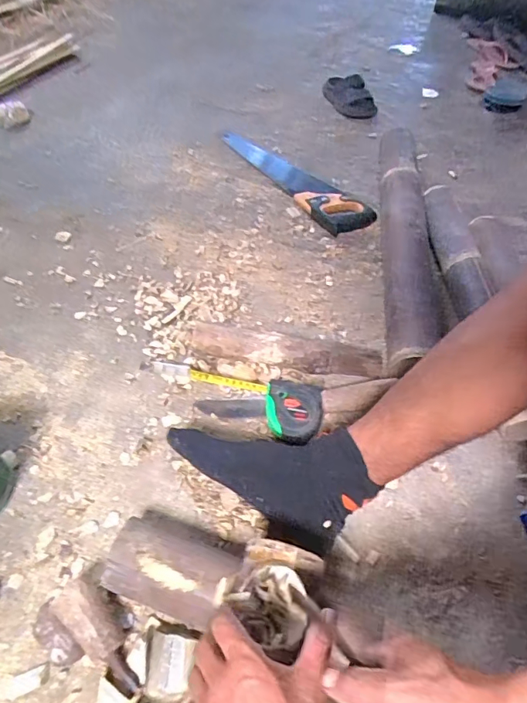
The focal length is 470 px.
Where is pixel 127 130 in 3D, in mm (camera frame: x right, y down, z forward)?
(-316, -514, 1093)

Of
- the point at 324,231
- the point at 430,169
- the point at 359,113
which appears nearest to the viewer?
the point at 324,231

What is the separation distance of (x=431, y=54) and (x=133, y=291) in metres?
1.20

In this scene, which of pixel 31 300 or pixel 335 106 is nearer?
pixel 31 300

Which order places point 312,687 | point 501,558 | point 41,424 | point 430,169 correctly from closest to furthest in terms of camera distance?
point 312,687 → point 501,558 → point 41,424 → point 430,169

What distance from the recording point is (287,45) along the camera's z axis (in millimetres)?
1324

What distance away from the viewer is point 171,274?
0.83 m

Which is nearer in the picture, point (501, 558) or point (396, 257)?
point (501, 558)

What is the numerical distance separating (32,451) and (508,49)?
1.60m

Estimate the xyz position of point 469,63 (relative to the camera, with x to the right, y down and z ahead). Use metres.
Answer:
(0.569, -0.796, 1.296)

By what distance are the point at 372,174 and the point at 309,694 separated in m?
0.99

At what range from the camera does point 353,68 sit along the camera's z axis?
1278 mm

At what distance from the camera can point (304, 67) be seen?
4.424ft

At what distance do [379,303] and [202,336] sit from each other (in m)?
0.33

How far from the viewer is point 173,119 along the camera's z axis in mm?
1109

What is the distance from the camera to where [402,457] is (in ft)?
1.65

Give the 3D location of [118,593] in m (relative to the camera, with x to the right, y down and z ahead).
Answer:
(-0.156, 0.260, 0.504)

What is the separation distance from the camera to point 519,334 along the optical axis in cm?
42.9

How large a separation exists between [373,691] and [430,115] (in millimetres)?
1272

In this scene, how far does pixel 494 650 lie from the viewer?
506mm

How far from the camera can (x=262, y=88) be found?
1218 millimetres

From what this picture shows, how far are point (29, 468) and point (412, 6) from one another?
1806 mm

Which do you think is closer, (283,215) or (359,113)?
(283,215)
